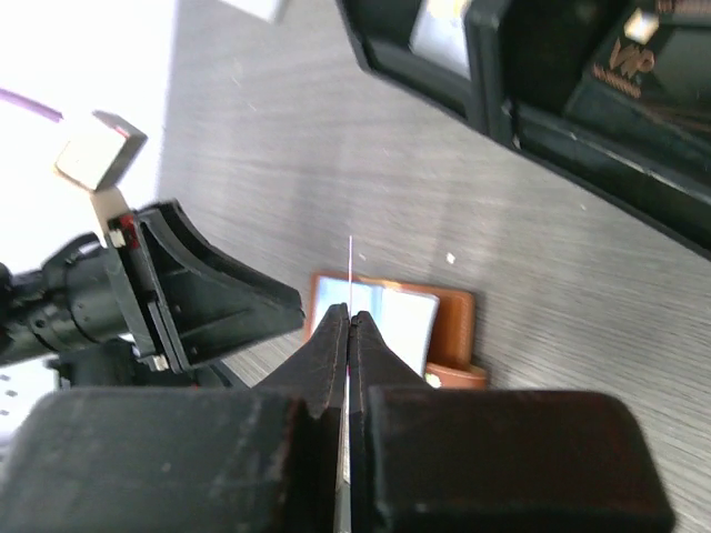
Please report the distance between the lens and the spot at column 124, row 278.
About 24.8 cm.

Now determine: the spot at column 150, row 213 or the spot at column 212, row 248, which is farther from the camera?
The spot at column 212, row 248.

The spot at column 662, row 443 is how far from the camera?
About 18.3 cm.

How far away does the spot at column 154, row 192 sit from the point where this was shot?
About 69.4 cm.

Of the two, the spot at column 56, row 232 and the spot at column 223, row 374, which one is farther back?
The spot at column 56, row 232.

What distance is there between the spot at column 56, row 232 and the spot at column 124, row 278?
About 55.3 cm.

